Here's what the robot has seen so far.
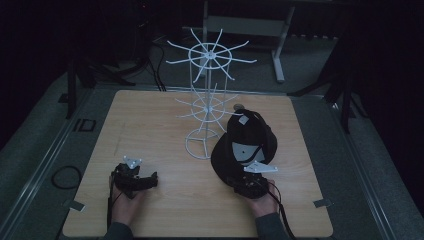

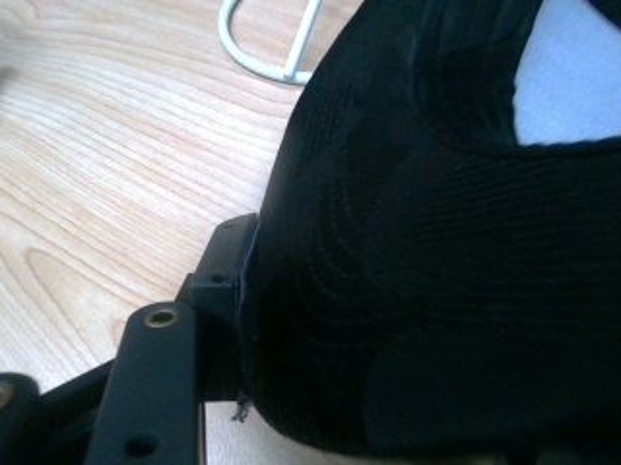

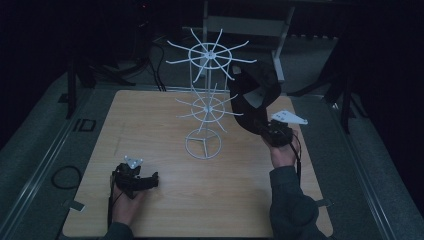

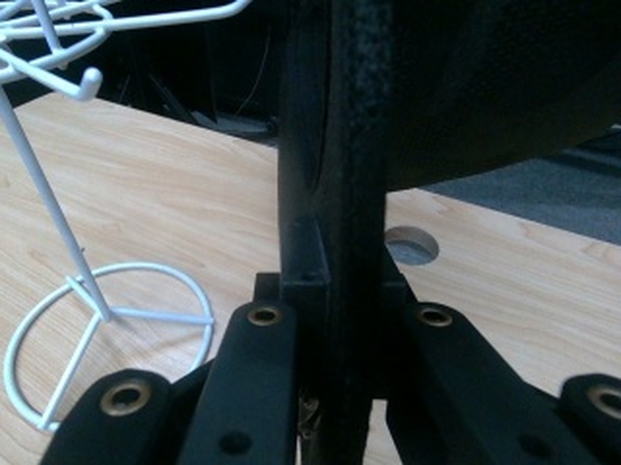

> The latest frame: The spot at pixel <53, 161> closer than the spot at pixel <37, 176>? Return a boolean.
false
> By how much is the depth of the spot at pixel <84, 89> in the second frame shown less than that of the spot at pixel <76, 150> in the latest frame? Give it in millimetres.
245
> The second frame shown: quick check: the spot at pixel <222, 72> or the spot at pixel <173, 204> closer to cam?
spot at pixel <173, 204>
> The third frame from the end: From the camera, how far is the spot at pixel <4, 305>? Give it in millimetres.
155
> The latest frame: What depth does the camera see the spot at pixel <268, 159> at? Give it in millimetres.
465
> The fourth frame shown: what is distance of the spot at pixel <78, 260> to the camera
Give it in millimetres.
222
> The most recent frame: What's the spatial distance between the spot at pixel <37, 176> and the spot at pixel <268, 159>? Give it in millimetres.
296
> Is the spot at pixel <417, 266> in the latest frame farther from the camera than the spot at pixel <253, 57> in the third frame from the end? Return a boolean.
true
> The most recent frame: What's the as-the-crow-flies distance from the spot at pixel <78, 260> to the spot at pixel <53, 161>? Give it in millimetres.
294
